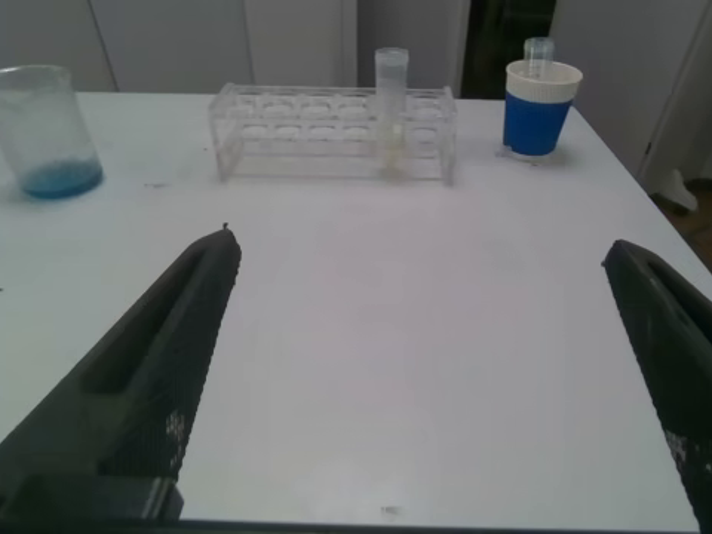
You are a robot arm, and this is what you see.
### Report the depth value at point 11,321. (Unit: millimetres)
350 millimetres

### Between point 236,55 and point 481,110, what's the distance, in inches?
37.9 inches

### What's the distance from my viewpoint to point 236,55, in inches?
54.1 inches

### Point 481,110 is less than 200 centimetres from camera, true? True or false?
True

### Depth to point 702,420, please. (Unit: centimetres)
7.9 centimetres

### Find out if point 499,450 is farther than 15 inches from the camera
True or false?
False

